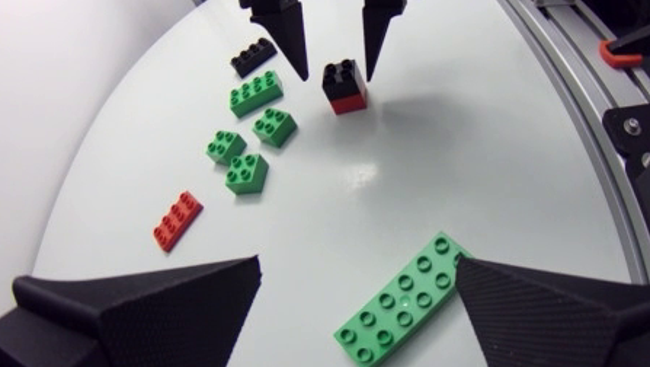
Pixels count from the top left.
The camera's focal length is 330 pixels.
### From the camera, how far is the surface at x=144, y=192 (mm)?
388

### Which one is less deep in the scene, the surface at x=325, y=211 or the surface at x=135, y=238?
surface at x=325, y=211

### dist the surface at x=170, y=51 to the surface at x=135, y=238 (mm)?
500

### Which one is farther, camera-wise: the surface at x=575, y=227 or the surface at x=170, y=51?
surface at x=170, y=51

